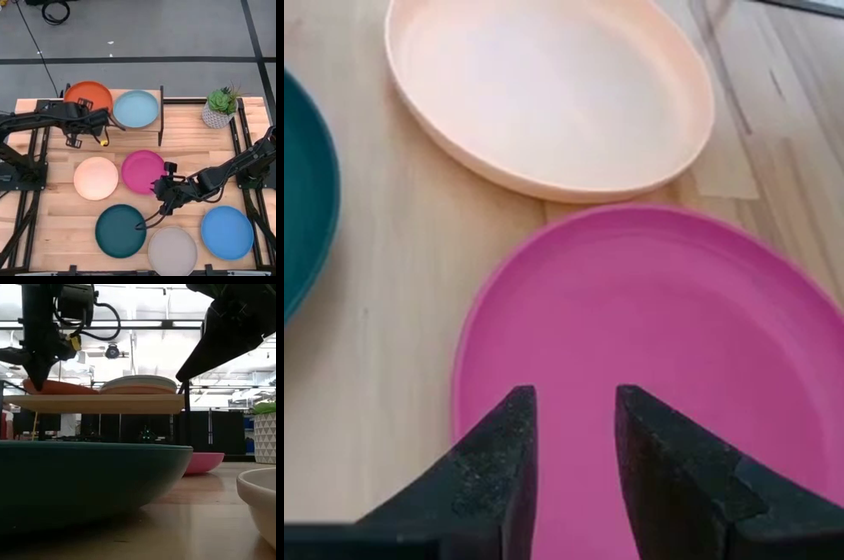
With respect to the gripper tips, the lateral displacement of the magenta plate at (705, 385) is 6.8 centimeters to the right.
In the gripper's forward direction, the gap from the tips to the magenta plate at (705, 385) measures 12.7 centimeters.
